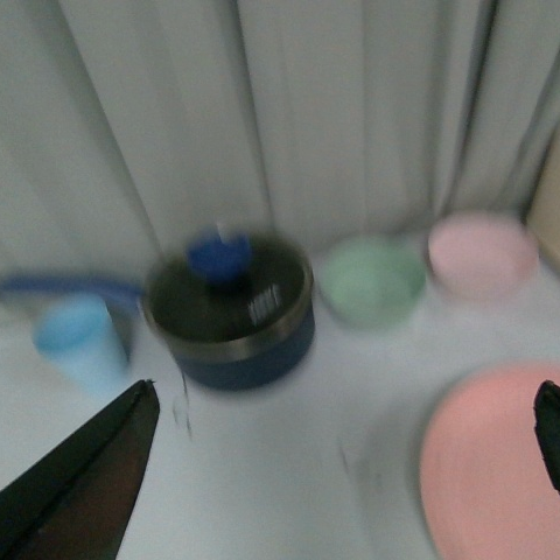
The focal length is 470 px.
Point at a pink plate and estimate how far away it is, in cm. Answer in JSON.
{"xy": [482, 253], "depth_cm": 56.1}
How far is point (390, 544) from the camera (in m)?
0.363
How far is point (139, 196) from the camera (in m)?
0.454
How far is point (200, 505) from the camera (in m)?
0.400
